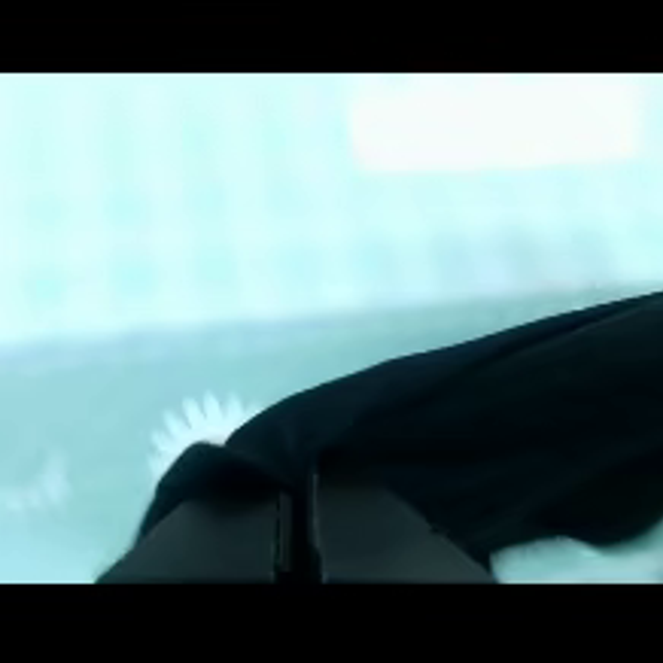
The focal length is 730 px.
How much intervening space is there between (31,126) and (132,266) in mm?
190

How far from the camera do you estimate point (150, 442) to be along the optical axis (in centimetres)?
59.5

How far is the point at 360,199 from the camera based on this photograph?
739 mm

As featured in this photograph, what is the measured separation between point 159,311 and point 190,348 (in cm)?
4.5

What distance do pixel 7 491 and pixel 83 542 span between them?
0.072 m

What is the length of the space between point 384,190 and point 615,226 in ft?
0.812

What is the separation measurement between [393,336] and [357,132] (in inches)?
9.38

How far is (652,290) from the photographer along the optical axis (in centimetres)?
75.1

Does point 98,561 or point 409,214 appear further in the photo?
point 409,214

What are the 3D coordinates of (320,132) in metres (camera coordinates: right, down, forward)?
(-0.011, -0.209, 0.768)

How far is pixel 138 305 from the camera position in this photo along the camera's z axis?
646 mm

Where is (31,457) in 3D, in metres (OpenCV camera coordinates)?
(-0.239, 0.101, 0.573)

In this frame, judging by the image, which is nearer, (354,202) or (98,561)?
(98,561)

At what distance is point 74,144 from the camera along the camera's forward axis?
0.713 metres

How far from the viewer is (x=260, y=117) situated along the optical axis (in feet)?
2.507

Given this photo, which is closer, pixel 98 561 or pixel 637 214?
pixel 98 561

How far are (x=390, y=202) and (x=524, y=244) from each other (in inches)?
5.60

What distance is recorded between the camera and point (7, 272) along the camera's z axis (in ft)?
2.099

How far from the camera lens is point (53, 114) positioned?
72.5 cm

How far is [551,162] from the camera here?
800mm

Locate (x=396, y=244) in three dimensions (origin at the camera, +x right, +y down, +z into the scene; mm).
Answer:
(64, -85, 723)
